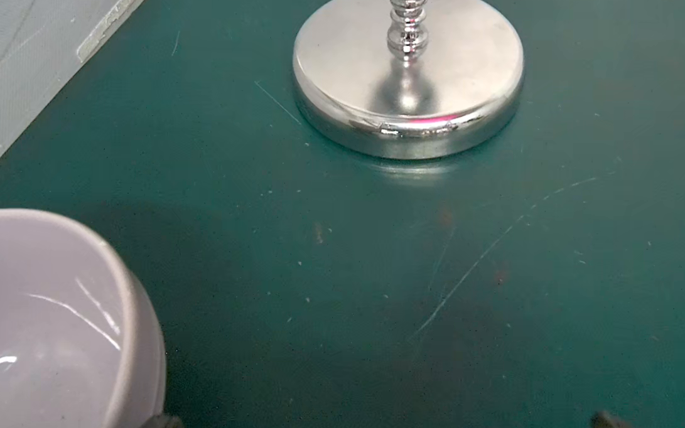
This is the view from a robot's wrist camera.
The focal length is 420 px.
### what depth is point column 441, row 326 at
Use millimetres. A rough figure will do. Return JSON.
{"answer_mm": 172}

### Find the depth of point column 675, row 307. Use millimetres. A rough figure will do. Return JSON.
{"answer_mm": 164}

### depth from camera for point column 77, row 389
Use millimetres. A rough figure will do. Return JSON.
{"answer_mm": 173}

